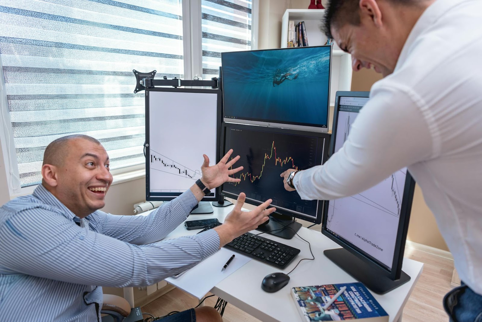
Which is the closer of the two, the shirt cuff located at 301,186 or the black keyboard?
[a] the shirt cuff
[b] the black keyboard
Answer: a
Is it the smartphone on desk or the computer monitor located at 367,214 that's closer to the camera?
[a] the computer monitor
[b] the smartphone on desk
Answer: a
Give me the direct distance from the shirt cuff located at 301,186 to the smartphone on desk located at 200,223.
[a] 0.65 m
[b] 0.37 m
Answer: a
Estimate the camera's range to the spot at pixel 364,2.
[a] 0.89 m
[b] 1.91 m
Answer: a
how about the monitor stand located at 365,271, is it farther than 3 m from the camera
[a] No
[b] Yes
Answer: a
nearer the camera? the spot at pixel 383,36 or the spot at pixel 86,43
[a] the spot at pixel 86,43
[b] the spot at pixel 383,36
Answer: b
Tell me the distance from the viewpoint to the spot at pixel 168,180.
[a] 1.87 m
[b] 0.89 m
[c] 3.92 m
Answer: a
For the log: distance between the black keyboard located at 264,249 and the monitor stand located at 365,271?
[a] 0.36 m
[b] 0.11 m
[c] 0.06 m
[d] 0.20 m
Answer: a
